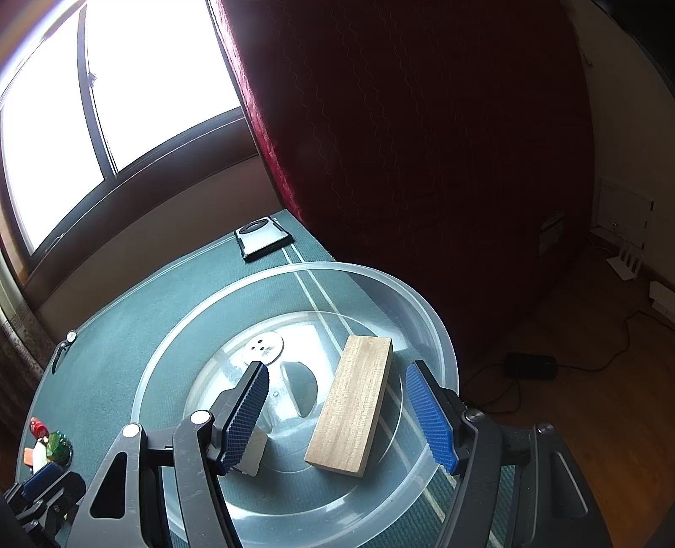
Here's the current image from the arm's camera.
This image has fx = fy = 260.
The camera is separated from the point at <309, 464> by 12.4 centimeters.
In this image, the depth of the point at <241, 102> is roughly 42.3 centimeters.
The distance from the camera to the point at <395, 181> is 44.5 centimeters.
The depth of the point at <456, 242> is 56.6 centimeters.
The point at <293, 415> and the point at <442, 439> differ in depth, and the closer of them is the point at <442, 439>.
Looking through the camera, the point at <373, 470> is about 11.5 centimeters away.
